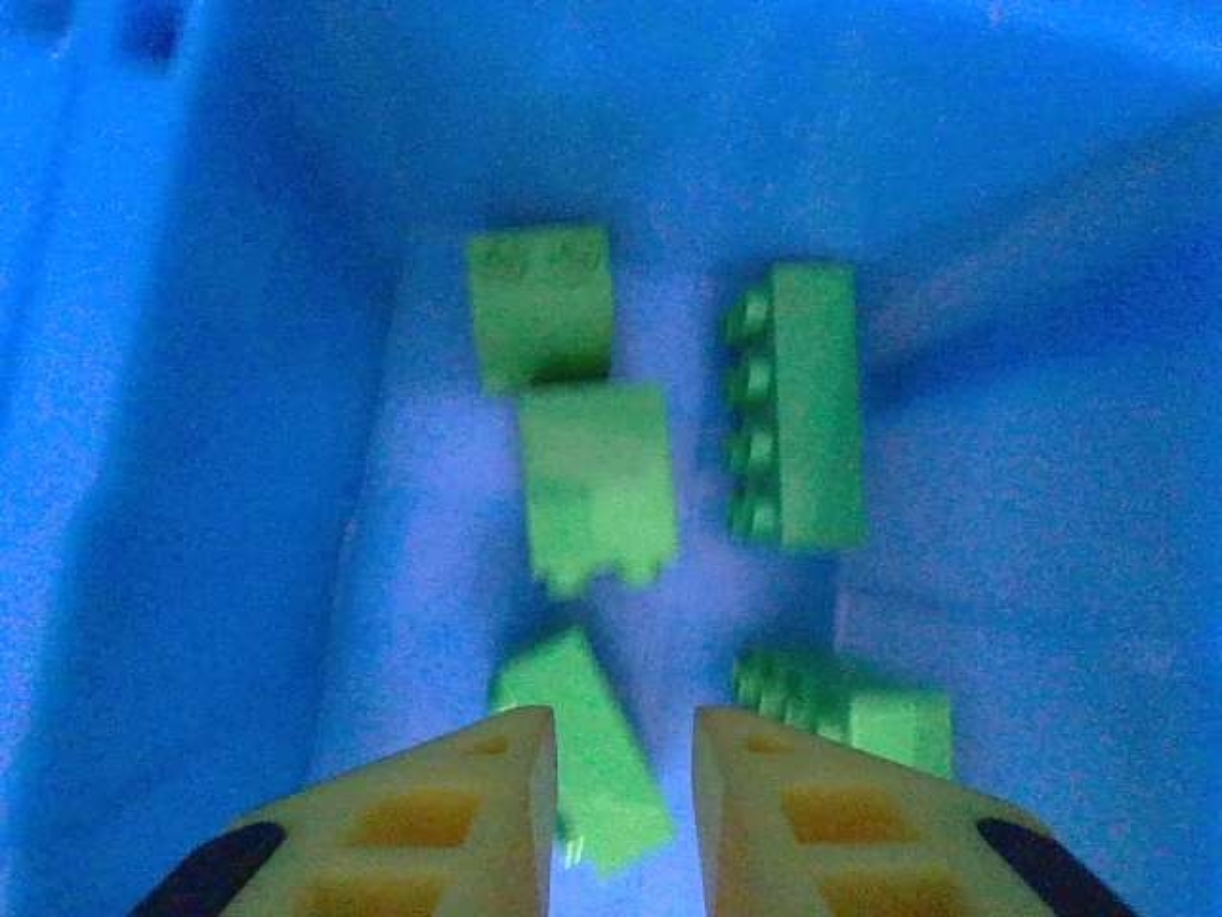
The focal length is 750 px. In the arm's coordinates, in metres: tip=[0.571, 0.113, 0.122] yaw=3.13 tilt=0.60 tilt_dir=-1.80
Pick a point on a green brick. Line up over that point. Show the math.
Green brick: pixel (617, 820)
Spot straight below the gripper: (581, 670)
Gap right in the picture: about 0.007 m
Gap up in the picture: about -0.031 m
Picture right, in the arm's axes = (cos(yaw), sin(yaw)) = (cos(3.13), sin(3.13)) = (-1.000, 0.012)
Picture up, in the arm's axes = (-sin(yaw), cos(yaw)) = (-0.012, -1.000)
Move = gap right * picture right + gap up * picture up = 0.007 * (-1.000, 0.012) + (-0.031) * (-0.012, -1.000) = (-0.007, 0.031) m
New position = tip + move = (0.571, 0.113) + (-0.007, 0.031) = (0.564, 0.144) m
Distance to move = sqrt((-0.007)^2 + 0.031^2) = 0.032 m
Lined up before the move (within 0.02 m)? 0.032 >= 0.02, so no
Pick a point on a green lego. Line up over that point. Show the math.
Green lego: pixel (795, 449)
Spot straight below the gripper: (581, 670)
Gap right in the picture: about 0.047 m
Gap up in the picture: about 0.046 m
Picture right, in the arm's axes = (cos(yaw), sin(yaw)) = (cos(3.13), sin(3.13)) = (-1.000, 0.012)
Picture up, in the arm's axes = (-sin(yaw), cos(yaw)) = (-0.012, -1.000)
Move = gap right * picture right + gap up * picture up = 0.047 * (-1.000, 0.012) + 0.046 * (-0.012, -1.000) = (-0.048, -0.045) m
New position = tip + move = (0.571, 0.113) + (-0.048, -0.045) = (0.523, 0.068) m
Distance to move = sqrt((-0.048)^2 + (-0.045)^2) = 0.066 m
Lined up before the move (within 0.02 m)? 0.066 >= 0.02, so no
